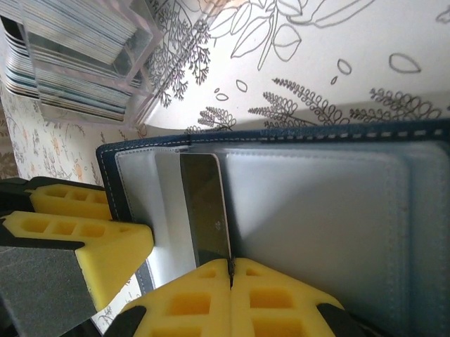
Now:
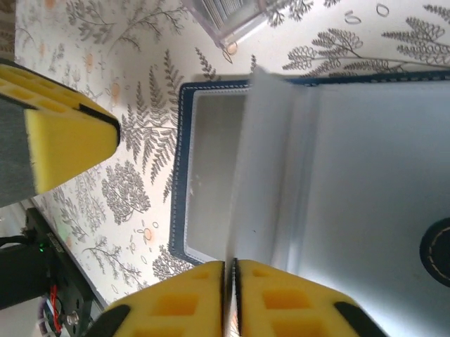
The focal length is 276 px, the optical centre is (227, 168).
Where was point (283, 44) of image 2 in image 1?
[178, 124]
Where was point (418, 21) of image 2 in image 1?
[273, 95]
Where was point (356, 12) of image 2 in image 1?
[222, 89]
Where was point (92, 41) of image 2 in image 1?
[52, 126]
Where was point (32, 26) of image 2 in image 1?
[14, 114]
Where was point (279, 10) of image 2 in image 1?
[165, 91]
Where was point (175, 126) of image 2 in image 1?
hidden
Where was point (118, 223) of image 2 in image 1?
hidden
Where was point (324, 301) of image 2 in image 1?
on the gripper
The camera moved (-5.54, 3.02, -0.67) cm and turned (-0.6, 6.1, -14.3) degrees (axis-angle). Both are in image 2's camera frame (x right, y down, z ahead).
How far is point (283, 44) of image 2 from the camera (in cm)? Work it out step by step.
In image 1: (178, 124)
Lens distortion: small
Corrected for the turn = (178, 124) rotated by (0.6, -6.1, 14.3) degrees = (160, 105)
Parallax in x = 160 - 283 = -123 px
Pixels from centre = 160 - 227 = -67 px
Depth = (focal length * move right - pixels from centre * move ahead) / parallax = (276 * (-5.54) - (-67) * (-0.67)) / (-123) = (-1529.04 - 44.89) / (-123) = -1573.93 / (-123) = 12.8 cm
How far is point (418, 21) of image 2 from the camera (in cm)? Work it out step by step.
In image 1: (273, 95)
Lens distortion: small
Corrected for the turn = (273, 95) rotated by (0.6, -6.1, 14.3) degrees = (260, 103)
Parallax in x = 260 - 418 = -158 px
Pixels from centre = 260 - 227 = 33 px
Depth = (focal length * move right - pixels from centre * move ahead) / parallax = (276 * (-5.54) - 33 * (-0.67)) / (-158) = (-1529.04 - (-22.11)) / (-158) = -1506.93 / (-158) = 9.5 cm
